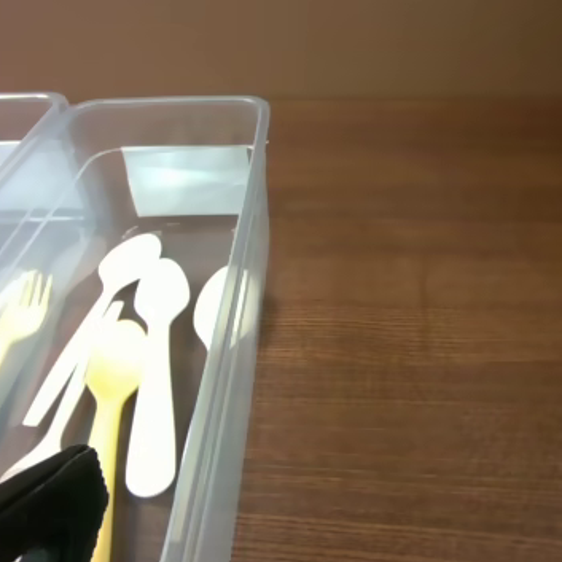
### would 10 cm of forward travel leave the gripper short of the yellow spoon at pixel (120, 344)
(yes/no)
Yes.

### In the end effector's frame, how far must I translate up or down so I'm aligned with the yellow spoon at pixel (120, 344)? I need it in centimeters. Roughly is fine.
8 cm down.

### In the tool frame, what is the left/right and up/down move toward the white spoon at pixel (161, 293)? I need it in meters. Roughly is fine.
0.12 m left, then 0.07 m down.

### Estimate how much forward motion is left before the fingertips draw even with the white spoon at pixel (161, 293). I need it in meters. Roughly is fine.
0.22 m.

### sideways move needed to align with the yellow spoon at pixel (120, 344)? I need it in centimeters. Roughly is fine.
14 cm left.

